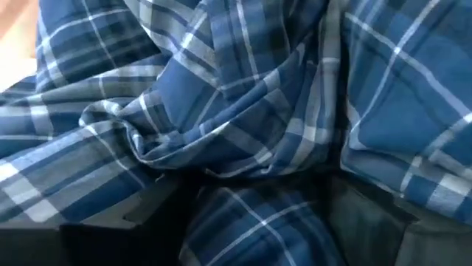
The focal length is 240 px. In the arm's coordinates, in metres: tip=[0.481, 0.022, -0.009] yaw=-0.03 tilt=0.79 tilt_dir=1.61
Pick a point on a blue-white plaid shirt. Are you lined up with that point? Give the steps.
Blue-white plaid shirt: pixel (205, 84)
Going straight down, the gripper lands at: (259, 177)
Offset right in the image ≈ -0.020 m
Offset up in the image ≈ 0.024 m
Image right, in the arm's axes = (cos(yaw), sin(yaw)) = (cos(-0.03), sin(-0.03)) = (1.000, -0.030)
Image up, in the arm's axes = (-sin(yaw), cos(yaw)) = (0.030, 1.000)
Move = offset right · image right + offset up · image up = -0.020 · (1.000, -0.030) + 0.024 · (0.030, 1.000) = (-0.019, 0.025) m
New position = tip + move = (0.481, 0.022) + (-0.019, 0.025) = (0.462, 0.047) m
Length of the move = √((-0.019)² + 0.025²) = 0.031 m
Lined up (within 0.02 m)? 0.031 ≥ 0.02, so no
